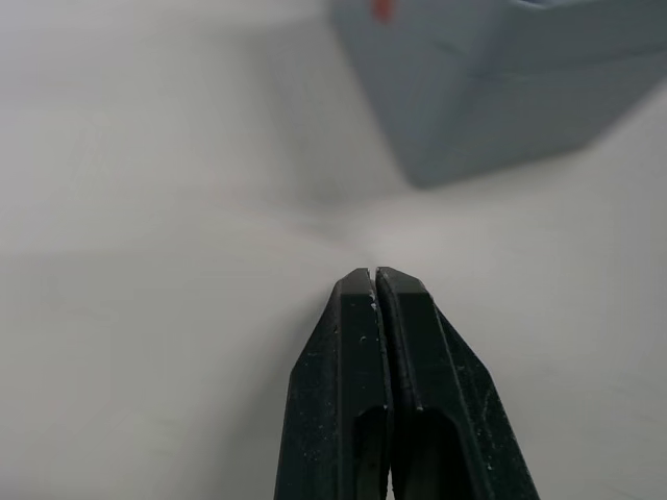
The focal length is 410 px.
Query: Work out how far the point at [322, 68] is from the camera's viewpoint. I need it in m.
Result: Approximately 0.140m.
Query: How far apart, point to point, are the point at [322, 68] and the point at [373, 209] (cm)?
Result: Approximately 5.9cm.
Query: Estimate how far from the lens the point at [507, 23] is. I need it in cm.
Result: Approximately 7.3cm.
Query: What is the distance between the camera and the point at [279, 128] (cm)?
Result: Approximately 12.5cm.
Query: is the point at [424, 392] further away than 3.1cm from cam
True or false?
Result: True.
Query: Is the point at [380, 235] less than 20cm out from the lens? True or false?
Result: True.
